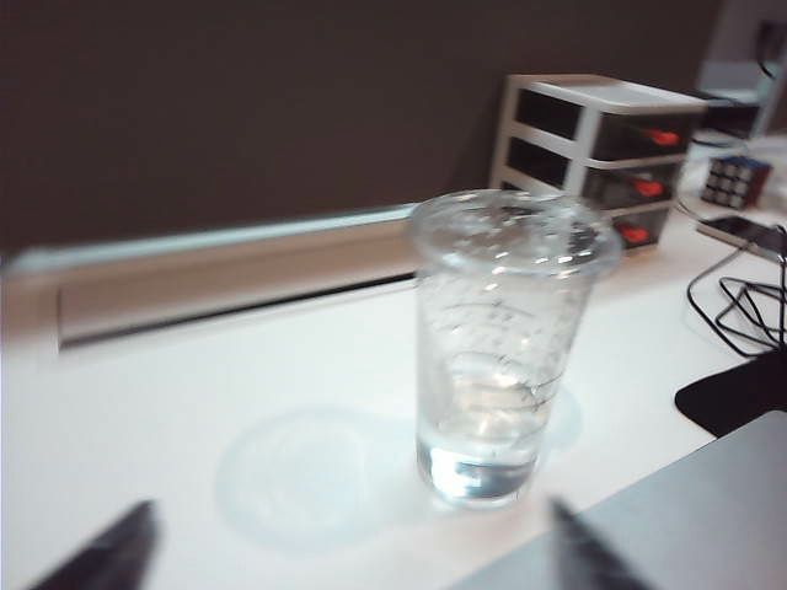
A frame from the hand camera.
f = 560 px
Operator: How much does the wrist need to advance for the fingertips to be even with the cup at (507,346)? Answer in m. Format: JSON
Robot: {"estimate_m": 0.132}
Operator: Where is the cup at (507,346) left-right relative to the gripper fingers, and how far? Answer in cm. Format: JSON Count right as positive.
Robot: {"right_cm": 5.2}
